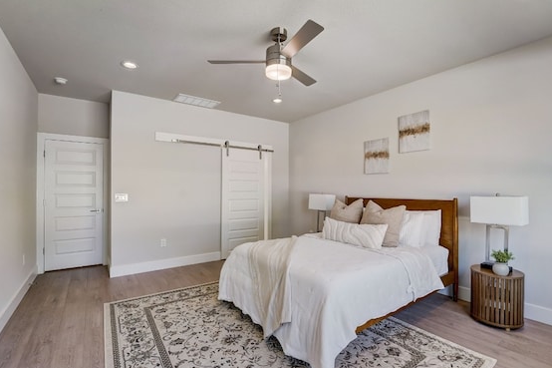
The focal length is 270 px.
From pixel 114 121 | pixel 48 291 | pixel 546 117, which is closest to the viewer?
pixel 546 117

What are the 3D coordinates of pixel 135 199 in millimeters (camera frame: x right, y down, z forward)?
(-2179, 251, 4264)

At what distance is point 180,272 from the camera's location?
4260 mm

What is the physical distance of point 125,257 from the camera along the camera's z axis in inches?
164

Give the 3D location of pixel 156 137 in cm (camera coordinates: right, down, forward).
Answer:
(-191, -75, 444)

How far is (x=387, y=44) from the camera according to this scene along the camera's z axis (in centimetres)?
274

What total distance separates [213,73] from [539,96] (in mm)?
3524

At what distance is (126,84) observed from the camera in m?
3.87

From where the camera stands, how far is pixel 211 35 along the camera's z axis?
2.62 m

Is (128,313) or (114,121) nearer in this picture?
(128,313)

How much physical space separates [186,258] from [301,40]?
393 centimetres

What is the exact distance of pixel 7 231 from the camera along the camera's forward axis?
9.24 ft

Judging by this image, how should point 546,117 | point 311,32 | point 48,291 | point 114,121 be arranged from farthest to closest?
point 114,121, point 48,291, point 546,117, point 311,32

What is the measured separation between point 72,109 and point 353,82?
447 cm

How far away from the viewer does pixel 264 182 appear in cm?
562

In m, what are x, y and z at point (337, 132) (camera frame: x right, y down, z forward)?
(1.10, -0.92, 4.85)

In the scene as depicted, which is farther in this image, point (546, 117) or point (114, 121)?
point (114, 121)

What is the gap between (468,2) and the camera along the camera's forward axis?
212 centimetres

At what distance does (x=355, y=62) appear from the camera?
313cm

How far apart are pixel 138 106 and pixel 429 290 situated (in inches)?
182

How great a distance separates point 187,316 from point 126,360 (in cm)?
74

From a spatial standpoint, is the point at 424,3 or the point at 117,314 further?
the point at 117,314

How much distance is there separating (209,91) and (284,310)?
325cm
